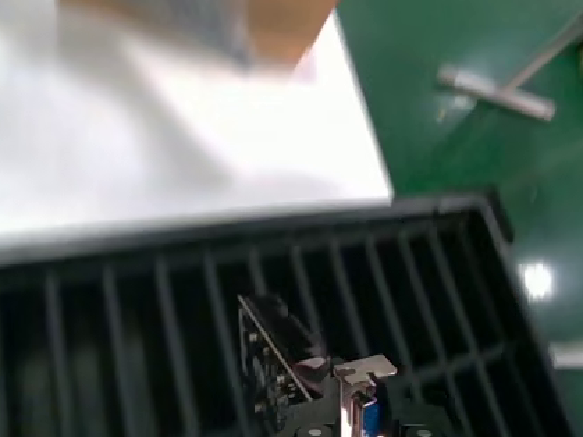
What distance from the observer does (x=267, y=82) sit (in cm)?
72.4

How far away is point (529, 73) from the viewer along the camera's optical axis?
1.866 meters

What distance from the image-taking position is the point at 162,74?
0.669 metres

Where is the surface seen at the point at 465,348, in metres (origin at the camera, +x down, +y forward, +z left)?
(0.125, 0.517, -0.167)

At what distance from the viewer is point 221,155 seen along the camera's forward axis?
0.652m

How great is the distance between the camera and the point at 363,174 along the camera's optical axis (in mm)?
719

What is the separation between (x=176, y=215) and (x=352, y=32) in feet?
5.033

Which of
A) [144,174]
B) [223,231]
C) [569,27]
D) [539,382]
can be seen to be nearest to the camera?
[223,231]

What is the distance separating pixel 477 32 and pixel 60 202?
2056 millimetres

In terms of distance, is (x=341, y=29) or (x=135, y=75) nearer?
(x=135, y=75)

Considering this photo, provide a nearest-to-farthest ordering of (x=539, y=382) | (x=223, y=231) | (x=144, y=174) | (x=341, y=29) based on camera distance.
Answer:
1. (x=223, y=231)
2. (x=539, y=382)
3. (x=144, y=174)
4. (x=341, y=29)

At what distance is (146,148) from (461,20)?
1934mm

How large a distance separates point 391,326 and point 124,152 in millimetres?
343

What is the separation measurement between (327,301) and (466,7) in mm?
2101

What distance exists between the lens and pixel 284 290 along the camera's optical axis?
500 mm

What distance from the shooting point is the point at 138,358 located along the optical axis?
1.594 feet

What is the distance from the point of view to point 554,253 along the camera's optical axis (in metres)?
1.803

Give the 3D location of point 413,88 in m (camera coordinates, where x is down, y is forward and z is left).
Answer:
(-0.465, 1.914, -0.437)

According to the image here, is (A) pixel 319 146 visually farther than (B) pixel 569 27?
No

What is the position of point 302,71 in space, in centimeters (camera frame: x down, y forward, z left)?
(-20.4, 75.4, -1.6)

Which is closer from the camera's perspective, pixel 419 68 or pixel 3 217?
pixel 3 217

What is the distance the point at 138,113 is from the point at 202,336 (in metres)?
0.292

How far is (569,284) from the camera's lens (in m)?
1.771
